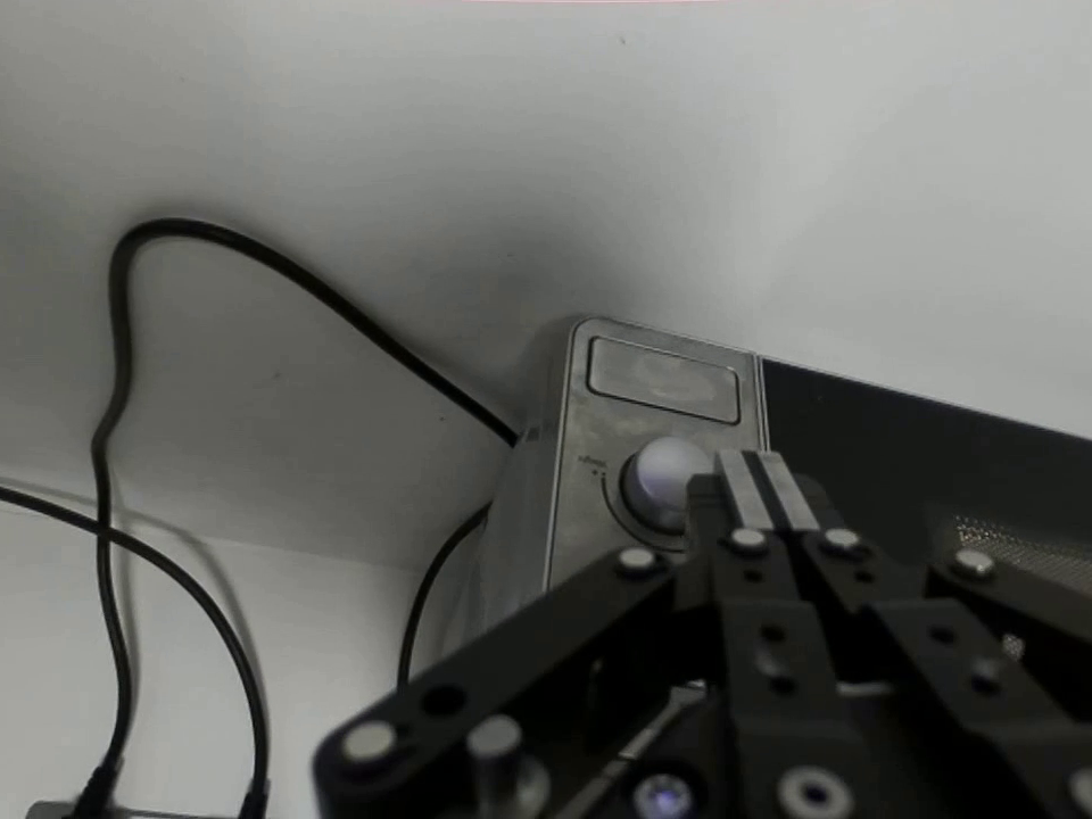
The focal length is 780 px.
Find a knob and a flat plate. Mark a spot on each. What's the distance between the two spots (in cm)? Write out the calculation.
Knob: at (663, 484), depth ≈ 25.1 cm
Flat plate: at (666, 380), depth ≈ 29.1 cm
Difference in the image plane ≈ 3.5 cm
Depth difference = 29.1 - 25.1 = 4.0 cm
Total distance = √(difference in the image plane² + depth difference²) = √(3.5² + 4.0²) = 5.3 cm
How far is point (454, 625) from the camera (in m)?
0.495
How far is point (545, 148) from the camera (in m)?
0.257
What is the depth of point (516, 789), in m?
0.089
